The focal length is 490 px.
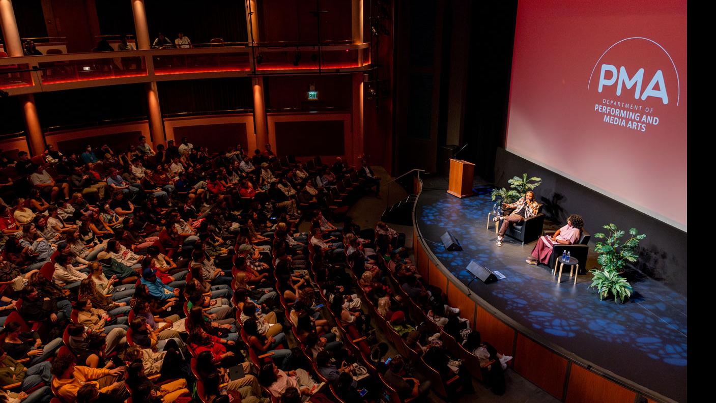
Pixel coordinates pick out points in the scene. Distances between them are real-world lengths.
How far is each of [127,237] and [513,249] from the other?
6522 mm

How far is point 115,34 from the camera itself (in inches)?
579

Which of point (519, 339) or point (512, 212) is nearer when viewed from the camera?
point (519, 339)

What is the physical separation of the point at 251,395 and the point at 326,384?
815 millimetres

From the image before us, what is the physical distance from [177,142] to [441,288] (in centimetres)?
1108

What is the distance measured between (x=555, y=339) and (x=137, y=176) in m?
9.56

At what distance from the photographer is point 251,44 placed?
14836 millimetres

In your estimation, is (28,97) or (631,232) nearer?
(631,232)

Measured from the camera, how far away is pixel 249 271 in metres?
7.75

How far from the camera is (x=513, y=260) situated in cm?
811

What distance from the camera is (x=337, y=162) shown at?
43.9 feet

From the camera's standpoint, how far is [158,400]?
15.8 feet

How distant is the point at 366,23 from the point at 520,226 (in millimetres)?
9047

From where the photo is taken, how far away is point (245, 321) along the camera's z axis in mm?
6102

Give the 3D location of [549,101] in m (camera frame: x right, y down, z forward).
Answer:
(3.73, -1.95, 9.62)

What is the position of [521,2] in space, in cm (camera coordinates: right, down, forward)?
(340, -414, 1028)

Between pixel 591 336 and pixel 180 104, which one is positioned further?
pixel 180 104

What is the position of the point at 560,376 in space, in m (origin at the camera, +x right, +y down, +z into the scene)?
(2.39, 2.06, 5.82)

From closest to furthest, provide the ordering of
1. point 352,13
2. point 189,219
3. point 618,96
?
1. point 618,96
2. point 189,219
3. point 352,13

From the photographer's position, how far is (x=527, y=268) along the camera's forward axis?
784 cm

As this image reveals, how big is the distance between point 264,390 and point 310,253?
11.6ft

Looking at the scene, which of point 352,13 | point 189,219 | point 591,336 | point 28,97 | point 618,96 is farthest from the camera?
point 352,13

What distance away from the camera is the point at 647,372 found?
17.9 feet
